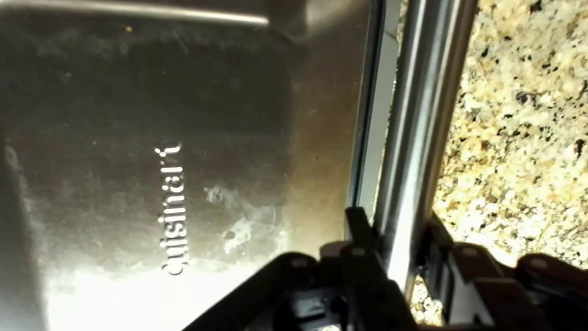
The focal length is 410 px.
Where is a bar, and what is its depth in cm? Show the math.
Pixel: (426, 112)
Opposite edges: (388, 139), (443, 150)
Size in the image = sqrt((443 - 388)^2 + (150 - 139)^2) = 56 px
Actual size ≈ 1.9 cm
Depth = focal length * actual size / size in the image = 410 * 1.9 / 56 = 13.9 cm
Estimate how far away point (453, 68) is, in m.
0.126
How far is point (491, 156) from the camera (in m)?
0.431
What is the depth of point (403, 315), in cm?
9.1
